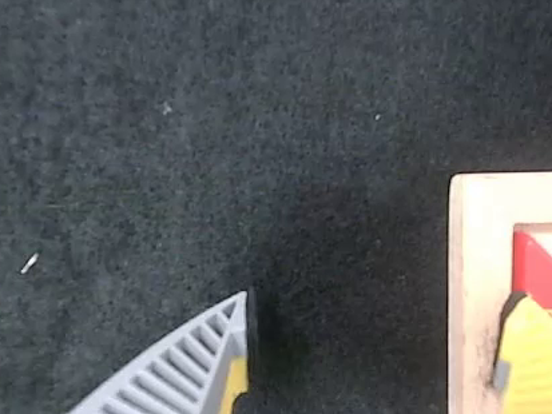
the spot at 206,293 range from camera	12.4 cm.
Distance (the spot at 250,406, the spot at 384,271)	4.0 cm.
the spot at 207,2 depth	11.8 cm.
the spot at 250,406 observed depth	12.7 cm.
the spot at 357,172 camera range	12.2 cm.
the spot at 353,403 distance from viewpoint	12.7 cm.
